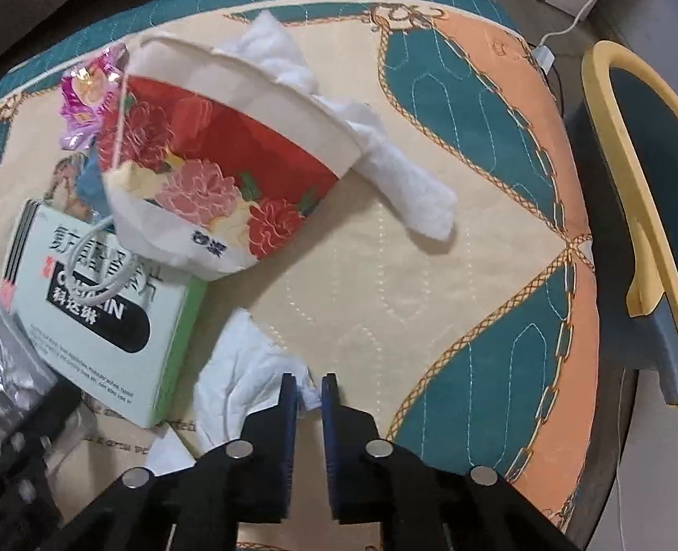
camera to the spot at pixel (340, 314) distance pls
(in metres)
roughly 0.131 m
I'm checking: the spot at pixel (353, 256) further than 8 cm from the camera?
yes
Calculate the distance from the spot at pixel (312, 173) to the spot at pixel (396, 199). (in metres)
roughly 0.037 m
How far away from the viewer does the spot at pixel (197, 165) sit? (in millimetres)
roughly 105 mm
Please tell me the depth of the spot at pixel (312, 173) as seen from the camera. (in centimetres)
roughly 11.8 cm
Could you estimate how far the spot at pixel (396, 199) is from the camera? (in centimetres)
roughly 13.4 cm
